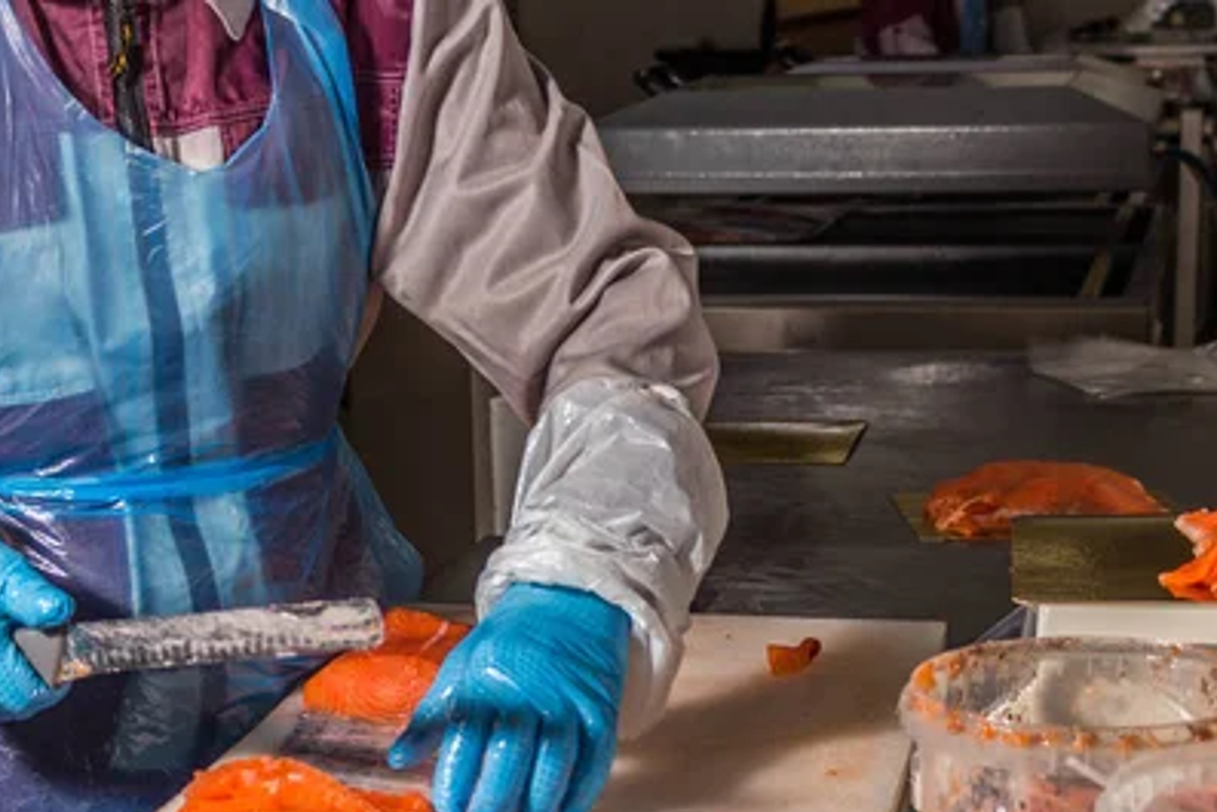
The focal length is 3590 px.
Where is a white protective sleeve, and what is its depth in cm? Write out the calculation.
Location: (620, 519)
Endpoints: (602, 378), (642, 730)
Size in pixels = sqrt((642 - 602)^2 + (730 - 378)^2) = 354 px
True size ≈ 21.1 cm
Distance from the camera = focal length * true size / size in pixels = 3590 * 21.1 / 354 = 214.0 cm
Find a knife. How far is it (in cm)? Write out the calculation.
Location: (200, 638)
Endpoints: (26, 657), (381, 623)
Size in pixels = sqrt((381 - 26)^2 + (657 - 623)^2) = 357 px
True size ≈ 20.5 cm
Distance from the camera = focal length * true size / size in pixels = 3590 * 20.5 / 357 = 206.1 cm
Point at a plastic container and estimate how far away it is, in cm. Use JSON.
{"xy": [1049, 773], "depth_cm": 182.2}
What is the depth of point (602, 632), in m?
2.044
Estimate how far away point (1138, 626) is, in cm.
203.6
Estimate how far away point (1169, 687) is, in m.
1.952
